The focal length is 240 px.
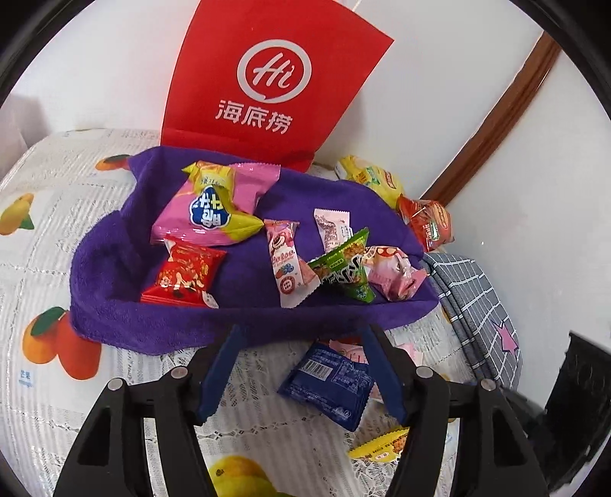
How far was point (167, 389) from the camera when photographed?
0.201 ft

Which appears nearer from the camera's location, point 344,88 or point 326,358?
point 326,358

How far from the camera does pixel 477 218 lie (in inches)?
20.51

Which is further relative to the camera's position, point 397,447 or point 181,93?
point 181,93

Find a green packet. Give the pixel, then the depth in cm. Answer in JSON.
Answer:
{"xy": [344, 264], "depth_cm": 20.3}

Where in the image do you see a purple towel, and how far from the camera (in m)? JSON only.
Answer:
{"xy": [115, 306], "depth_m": 0.102}

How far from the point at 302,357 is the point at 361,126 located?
44.5 centimetres

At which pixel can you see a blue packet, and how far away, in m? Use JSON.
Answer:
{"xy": [328, 382], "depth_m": 0.150}

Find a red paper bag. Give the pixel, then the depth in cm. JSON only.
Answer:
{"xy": [275, 84], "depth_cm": 21.2}

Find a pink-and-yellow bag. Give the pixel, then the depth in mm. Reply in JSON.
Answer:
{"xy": [214, 207], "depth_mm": 176}

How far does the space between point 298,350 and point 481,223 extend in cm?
63.4

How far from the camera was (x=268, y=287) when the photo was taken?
20.6 centimetres

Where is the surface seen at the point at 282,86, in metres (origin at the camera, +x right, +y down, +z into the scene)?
(-0.022, -0.210, 0.215)

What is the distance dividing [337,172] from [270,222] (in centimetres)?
26.9

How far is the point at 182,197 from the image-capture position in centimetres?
18.3

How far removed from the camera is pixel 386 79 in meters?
0.320

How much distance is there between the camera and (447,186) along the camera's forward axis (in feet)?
1.884

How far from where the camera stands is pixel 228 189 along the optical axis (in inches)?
7.38

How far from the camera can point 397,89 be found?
1.119ft

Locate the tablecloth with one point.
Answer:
[38, 249]

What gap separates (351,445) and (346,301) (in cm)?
13.9

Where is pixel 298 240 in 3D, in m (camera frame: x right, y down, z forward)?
(-0.004, -0.028, 0.262)

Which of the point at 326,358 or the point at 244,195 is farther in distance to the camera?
the point at 244,195
